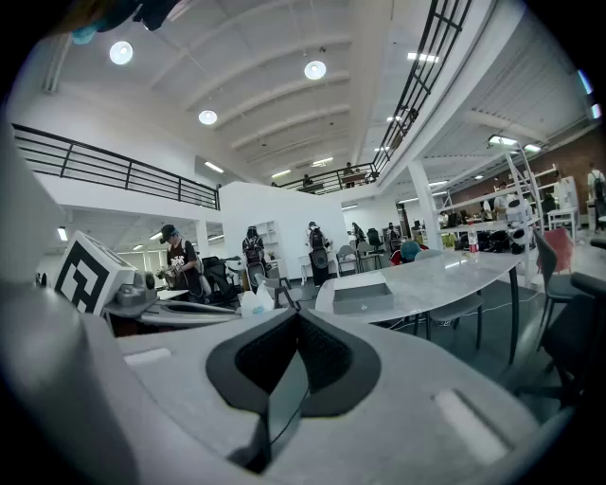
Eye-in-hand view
Could you check if the surface at (346,147) is closer to the camera than 3.9 meters? Write 1 for yes and 0 for no.
Answer: 0
how far past the surface at (176,188) is the surface at (249,161), depth-wise
Report lengths in metres.
Answer: 3.89 meters.
is the surface at (207,242) more distant from the lens than the surface at (430,243)
Write 1 for yes and 0 for no.
Answer: 1
Is the surface at (403,250) nearer to the camera than the surface at (352,253), or the other way round?
Answer: The surface at (403,250).
I'm wondering how far the surface at (352,253) is from the surface at (430,243). Report lengths in metres.
Answer: 1.87 meters.
